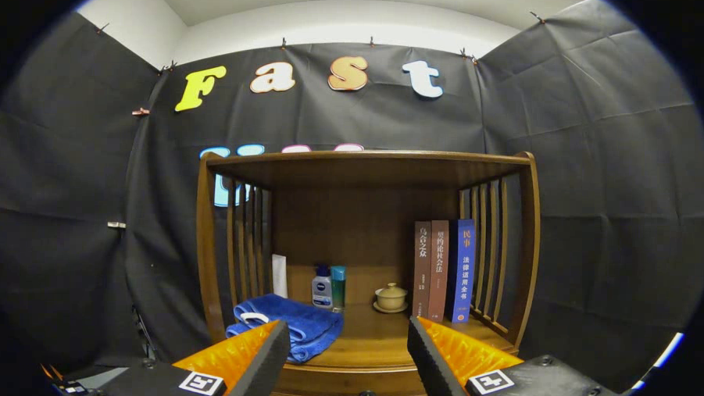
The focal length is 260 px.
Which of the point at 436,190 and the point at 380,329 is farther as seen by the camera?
the point at 436,190

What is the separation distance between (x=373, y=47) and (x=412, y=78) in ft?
1.091

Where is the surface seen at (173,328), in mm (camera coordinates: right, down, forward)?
(-949, 763, 931)

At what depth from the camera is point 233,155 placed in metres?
1.080

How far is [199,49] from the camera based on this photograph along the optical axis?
1211 mm

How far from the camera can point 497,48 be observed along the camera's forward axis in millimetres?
1044

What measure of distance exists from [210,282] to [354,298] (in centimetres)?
43.5

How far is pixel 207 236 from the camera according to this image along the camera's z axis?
0.372m

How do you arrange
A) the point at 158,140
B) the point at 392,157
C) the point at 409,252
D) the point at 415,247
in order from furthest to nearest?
the point at 158,140 > the point at 409,252 > the point at 415,247 > the point at 392,157

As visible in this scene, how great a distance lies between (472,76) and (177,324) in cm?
224.6

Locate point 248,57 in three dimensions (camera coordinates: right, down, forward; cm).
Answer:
(-58.6, -94.8, 118.1)

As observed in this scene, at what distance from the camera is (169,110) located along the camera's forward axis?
1.105 m

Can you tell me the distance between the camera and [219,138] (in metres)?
1.089

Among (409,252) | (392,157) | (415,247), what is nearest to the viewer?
(392,157)

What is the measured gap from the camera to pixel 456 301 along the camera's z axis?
0.493 meters

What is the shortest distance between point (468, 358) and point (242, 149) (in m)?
1.197

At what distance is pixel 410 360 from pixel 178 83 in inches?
71.25

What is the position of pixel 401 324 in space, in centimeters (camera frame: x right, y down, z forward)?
(11.4, 33.0, 51.2)

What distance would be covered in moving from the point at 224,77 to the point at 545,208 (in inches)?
67.39

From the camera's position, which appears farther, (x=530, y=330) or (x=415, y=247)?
(x=530, y=330)

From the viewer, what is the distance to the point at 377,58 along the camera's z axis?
1.205 meters

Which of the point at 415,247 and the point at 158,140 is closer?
the point at 415,247

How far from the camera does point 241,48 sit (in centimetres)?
120.8
